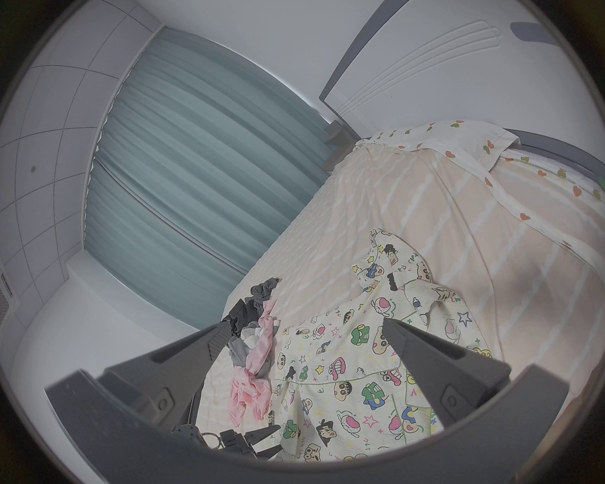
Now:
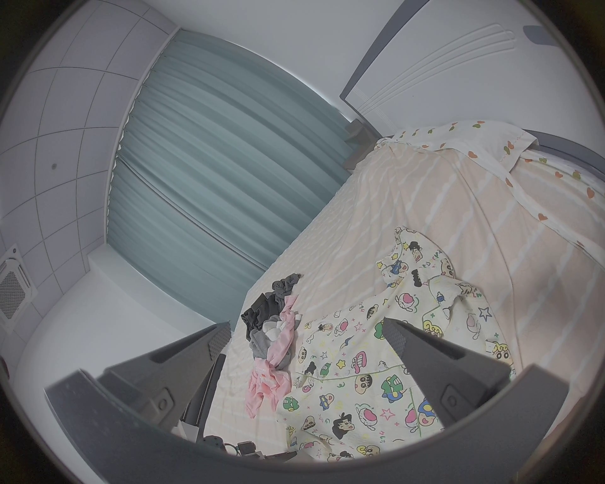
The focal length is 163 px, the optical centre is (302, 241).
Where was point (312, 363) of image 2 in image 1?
[291, 368]
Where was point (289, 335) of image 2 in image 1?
[267, 342]
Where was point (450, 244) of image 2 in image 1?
[427, 246]
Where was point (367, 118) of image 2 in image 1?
[346, 120]
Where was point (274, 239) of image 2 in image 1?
[253, 243]
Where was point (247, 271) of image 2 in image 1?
[228, 276]
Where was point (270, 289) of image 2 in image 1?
[249, 294]
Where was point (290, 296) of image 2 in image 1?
[269, 301]
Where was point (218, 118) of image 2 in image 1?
[196, 119]
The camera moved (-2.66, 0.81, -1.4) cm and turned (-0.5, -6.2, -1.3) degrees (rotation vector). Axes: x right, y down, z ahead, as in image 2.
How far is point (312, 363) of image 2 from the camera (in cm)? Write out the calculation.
In image 1: (291, 368)
Lens distortion: too large to triangulate
Depth by eye ≈ 39.6 cm
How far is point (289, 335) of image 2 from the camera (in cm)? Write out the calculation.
In image 1: (267, 342)
Lens distortion: too large to triangulate
Depth by eye ≈ 54.9 cm
